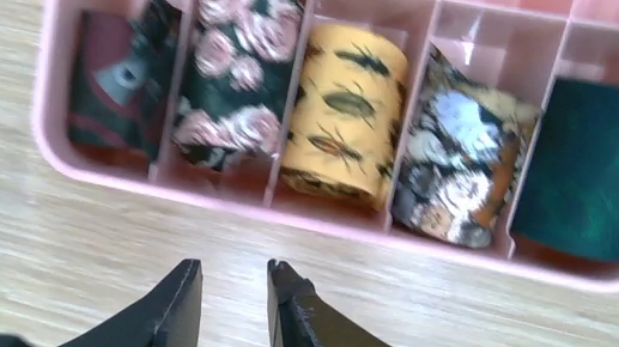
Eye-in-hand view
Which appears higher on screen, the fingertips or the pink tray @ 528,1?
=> The pink tray @ 528,1.
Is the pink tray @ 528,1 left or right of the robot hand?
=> Right.
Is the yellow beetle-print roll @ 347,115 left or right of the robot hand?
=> Right.
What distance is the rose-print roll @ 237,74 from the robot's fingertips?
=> 10.6 centimetres.
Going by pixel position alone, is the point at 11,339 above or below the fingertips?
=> Below.
